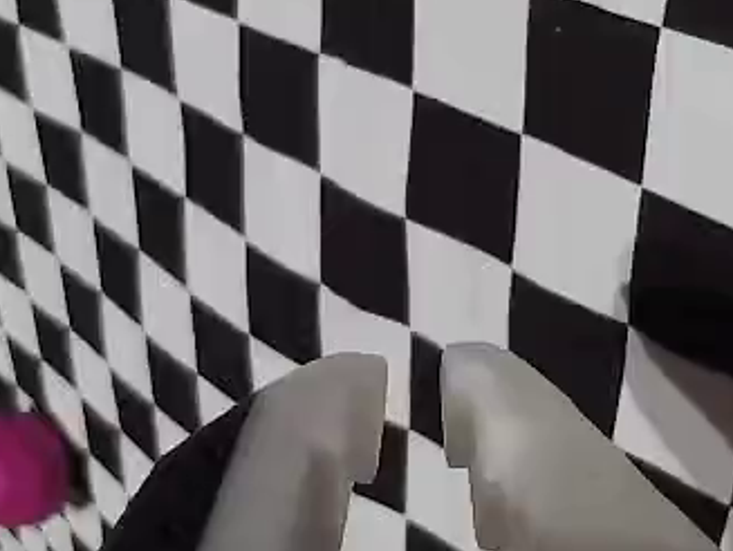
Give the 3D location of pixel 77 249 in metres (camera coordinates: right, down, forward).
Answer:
(-0.066, -0.005, 0.275)

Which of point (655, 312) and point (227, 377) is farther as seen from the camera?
point (227, 377)

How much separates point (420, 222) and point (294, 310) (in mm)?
40

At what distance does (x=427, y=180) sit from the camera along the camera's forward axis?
174 millimetres

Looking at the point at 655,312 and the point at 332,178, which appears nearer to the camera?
the point at 655,312

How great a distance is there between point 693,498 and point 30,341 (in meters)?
0.210

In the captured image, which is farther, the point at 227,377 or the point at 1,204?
the point at 1,204

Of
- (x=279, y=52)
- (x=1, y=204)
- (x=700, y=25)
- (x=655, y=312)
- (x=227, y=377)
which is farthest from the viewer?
(x=1, y=204)

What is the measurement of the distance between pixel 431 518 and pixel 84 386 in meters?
0.127

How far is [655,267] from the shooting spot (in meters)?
0.148

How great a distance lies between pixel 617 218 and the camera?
5.90 inches

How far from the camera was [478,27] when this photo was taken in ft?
0.512

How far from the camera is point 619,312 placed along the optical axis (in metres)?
0.155

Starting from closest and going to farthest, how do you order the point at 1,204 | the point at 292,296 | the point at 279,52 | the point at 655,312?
the point at 655,312
the point at 279,52
the point at 292,296
the point at 1,204

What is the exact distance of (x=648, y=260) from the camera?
0.149m

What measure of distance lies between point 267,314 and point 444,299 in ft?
0.157

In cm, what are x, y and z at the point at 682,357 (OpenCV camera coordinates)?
(4.0, 1.1, 15.0)

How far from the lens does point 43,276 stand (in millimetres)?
296

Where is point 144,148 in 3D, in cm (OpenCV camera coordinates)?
(-4.3, -2.4, 23.4)

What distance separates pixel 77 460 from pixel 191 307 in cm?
10.7

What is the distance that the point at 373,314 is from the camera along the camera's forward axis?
0.638 feet

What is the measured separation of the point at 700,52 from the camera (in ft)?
0.432

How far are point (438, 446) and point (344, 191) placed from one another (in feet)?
0.143
